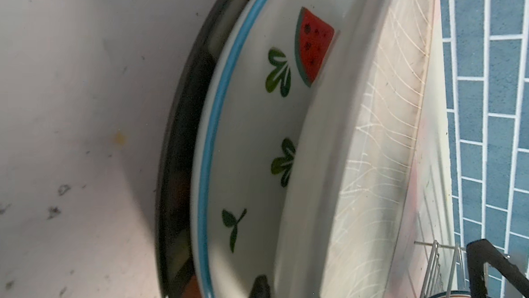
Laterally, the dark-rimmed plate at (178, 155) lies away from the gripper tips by 30 millimetres left.
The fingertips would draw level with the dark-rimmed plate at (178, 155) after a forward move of 14 millimetres.
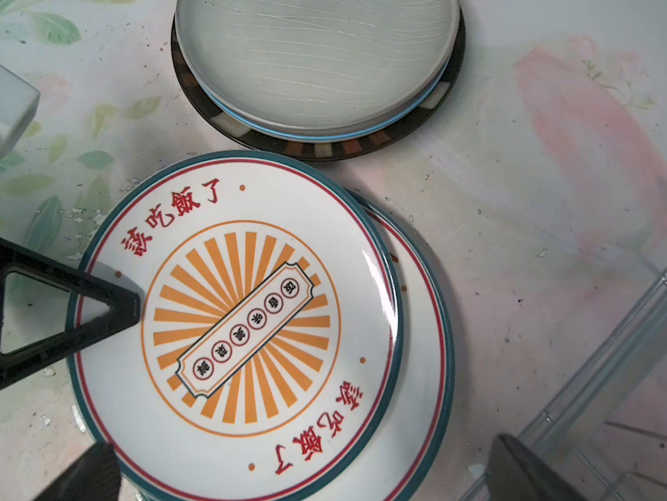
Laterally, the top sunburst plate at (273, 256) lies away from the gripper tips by 11 millimetres left.
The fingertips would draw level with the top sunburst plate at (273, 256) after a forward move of 147 millimetres.
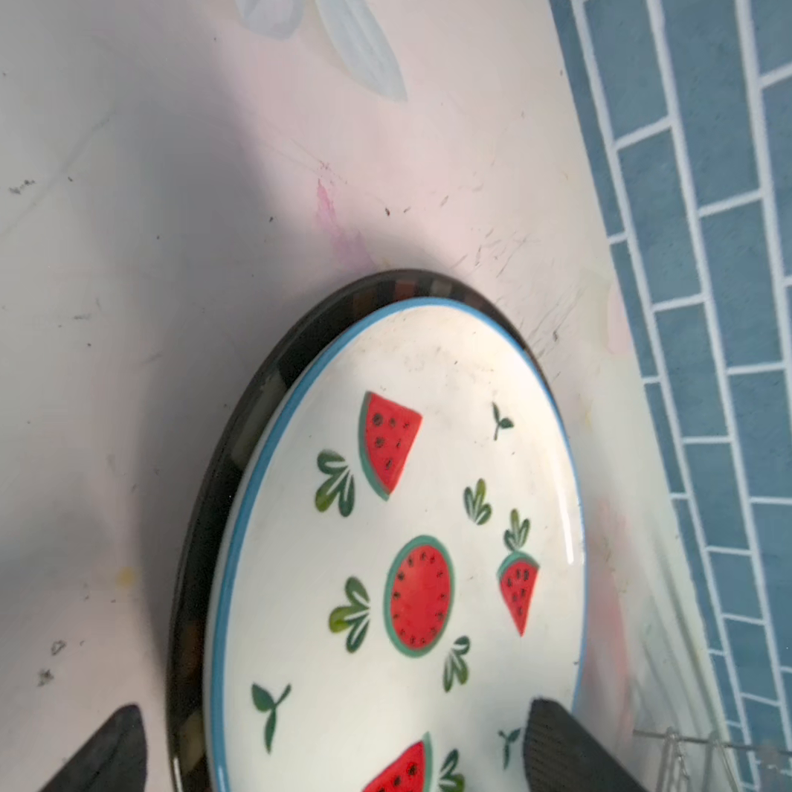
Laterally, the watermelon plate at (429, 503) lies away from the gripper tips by 40 millimetres right.
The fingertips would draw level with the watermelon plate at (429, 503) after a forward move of 106 millimetres.
